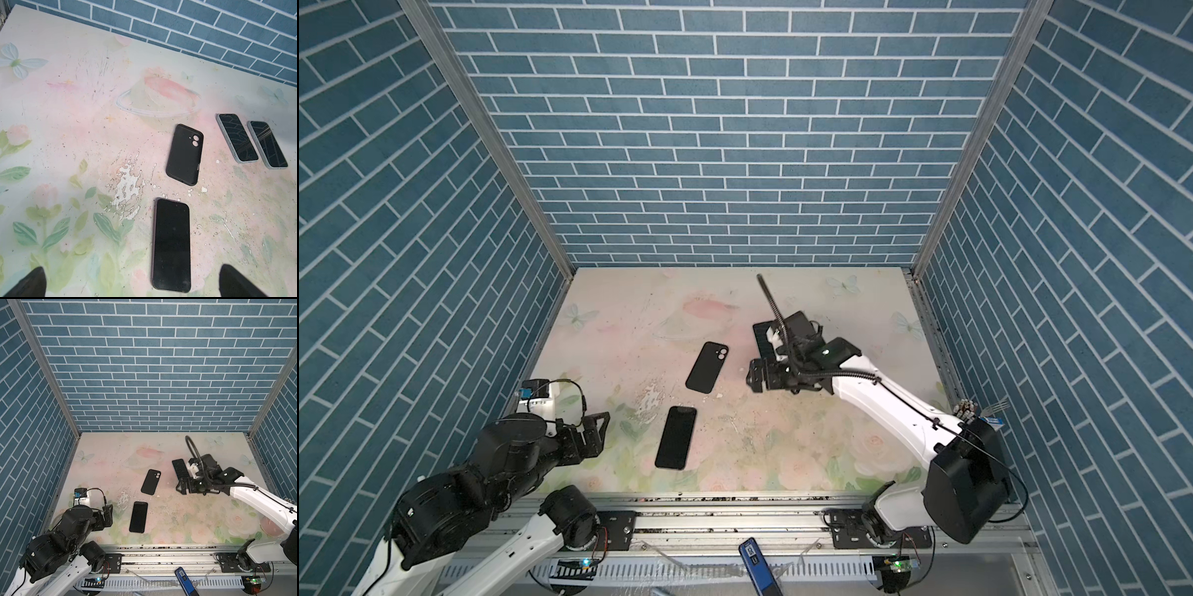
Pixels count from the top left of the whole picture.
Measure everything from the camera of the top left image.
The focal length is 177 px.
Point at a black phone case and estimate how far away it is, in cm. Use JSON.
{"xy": [185, 154], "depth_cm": 42.4}
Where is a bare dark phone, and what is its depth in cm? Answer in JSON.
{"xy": [171, 244], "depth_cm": 32.4}
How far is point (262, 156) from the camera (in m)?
0.492
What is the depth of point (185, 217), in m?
0.351
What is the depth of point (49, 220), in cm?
30.0
